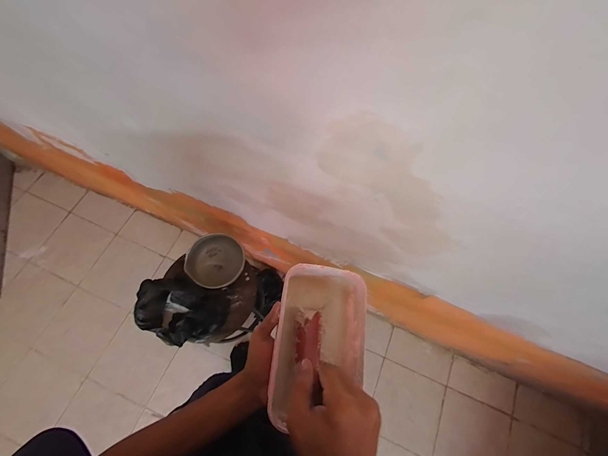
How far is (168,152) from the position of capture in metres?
0.660

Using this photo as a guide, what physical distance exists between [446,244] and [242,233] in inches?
28.01

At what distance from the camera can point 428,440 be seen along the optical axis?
47.50 inches

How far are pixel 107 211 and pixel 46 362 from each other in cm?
76.6

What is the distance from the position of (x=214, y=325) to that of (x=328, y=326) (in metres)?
0.563

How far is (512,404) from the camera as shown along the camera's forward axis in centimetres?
125.1

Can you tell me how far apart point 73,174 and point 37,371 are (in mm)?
929

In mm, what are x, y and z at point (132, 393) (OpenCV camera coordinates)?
(-756, 731, 1210)

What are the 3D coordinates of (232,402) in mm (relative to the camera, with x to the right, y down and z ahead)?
(-95, 233, 365)

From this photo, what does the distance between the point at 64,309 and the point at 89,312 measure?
120mm

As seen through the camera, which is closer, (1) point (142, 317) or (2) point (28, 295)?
(1) point (142, 317)

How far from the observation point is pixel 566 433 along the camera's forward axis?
1202 millimetres

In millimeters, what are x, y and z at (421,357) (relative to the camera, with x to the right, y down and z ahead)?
(572, 627, 1323)

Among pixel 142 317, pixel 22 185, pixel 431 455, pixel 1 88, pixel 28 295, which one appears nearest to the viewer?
pixel 142 317

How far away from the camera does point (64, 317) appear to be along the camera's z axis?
1.319 metres

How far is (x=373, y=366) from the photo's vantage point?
4.223 feet

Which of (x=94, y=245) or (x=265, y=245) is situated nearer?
(x=265, y=245)

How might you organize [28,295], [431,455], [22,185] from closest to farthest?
[431,455], [28,295], [22,185]

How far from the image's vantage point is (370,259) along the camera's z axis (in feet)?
2.431

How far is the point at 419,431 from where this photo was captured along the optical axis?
121.7 cm

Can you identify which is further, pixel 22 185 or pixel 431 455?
pixel 22 185

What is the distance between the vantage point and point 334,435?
228mm

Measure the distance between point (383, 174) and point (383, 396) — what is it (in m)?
1.210
